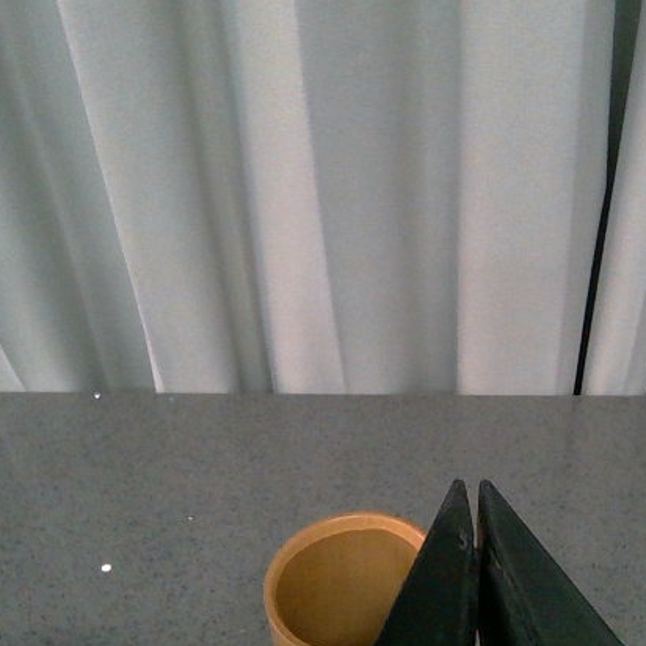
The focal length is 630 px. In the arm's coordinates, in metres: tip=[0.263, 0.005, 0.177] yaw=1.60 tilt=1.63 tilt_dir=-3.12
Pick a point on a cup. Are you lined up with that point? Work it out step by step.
Cup: pixel (337, 573)
Spot straight below the gripper: below the image
Offset right in the image ≈ -0.046 m
Offset up in the image ≈ 0.145 m
Image right, in the arm's axes = (cos(yaw), sin(yaw)) = (cos(1.60), sin(1.60)) = (-0.029, 1.000)
Image up, in the arm's axes = (-sin(yaw), cos(yaw)) = (-1.000, -0.029)
Move = offset right * image right + offset up * image up = -0.046 * (-0.029, 1.000) + 0.145 * (-1.000, -0.029) = (-0.144, -0.050) m
Goal = tip + move = (0.263, 0.005) + (-0.144, -0.050) = (0.119, -0.045) m
Distance to move = sqrt((-0.144)^2 + (-0.050)^2) = 0.152 m
Lined up (within 0.02 m)? 0.152 >= 0.02, so no
